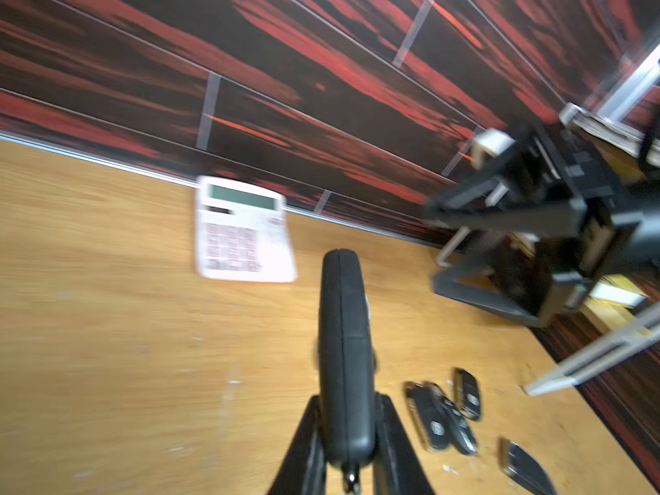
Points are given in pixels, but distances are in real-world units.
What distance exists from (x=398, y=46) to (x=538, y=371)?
58.7cm

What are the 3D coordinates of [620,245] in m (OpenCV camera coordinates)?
(0.140, -0.001, 0.126)

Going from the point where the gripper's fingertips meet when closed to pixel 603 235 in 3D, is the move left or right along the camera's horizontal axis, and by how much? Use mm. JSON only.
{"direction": "right", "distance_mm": 127}

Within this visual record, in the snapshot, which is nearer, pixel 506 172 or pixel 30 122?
pixel 506 172

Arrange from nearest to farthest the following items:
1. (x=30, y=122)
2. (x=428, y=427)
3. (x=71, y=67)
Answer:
(x=428, y=427) < (x=71, y=67) < (x=30, y=122)

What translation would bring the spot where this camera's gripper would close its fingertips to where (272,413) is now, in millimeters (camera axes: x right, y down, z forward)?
(-57, 92, 163)

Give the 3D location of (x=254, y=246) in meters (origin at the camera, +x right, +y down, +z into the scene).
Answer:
(-0.099, -0.001, 0.376)

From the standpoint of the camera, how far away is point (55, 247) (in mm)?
282

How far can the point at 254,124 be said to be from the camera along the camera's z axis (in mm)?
438

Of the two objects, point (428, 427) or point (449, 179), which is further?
point (449, 179)

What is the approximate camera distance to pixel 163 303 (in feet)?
0.943

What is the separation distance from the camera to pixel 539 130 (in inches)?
5.48

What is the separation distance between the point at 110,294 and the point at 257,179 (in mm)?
289

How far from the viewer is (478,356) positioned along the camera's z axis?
45.7cm

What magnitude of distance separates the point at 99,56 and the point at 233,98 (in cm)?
14.9

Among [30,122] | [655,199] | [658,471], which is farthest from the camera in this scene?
[658,471]

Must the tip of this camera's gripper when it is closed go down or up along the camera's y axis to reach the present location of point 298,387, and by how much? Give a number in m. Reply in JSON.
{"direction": "down", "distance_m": 0.083}

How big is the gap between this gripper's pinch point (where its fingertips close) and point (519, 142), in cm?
15.4

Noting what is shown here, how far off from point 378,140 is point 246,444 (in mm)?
460

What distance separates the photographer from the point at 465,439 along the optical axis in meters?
0.304

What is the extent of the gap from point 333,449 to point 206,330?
25.4 cm

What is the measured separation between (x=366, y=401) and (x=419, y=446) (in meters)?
0.291

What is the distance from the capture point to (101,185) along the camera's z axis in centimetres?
36.1

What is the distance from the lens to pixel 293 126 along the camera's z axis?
0.452m

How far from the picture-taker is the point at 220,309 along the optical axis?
0.309 meters

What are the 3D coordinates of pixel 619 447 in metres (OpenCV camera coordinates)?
(0.510, 0.329, 0.455)

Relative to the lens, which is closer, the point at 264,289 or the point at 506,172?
the point at 506,172
